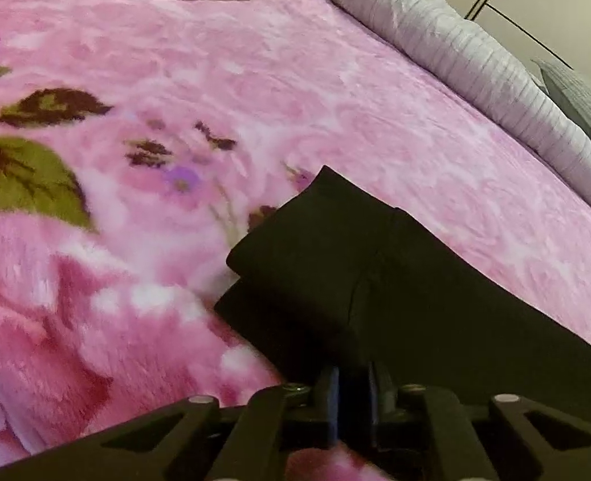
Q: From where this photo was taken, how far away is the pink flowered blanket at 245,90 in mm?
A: Approximately 326 millimeters.
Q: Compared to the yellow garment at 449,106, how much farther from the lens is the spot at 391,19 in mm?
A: No yellow garment in this image.
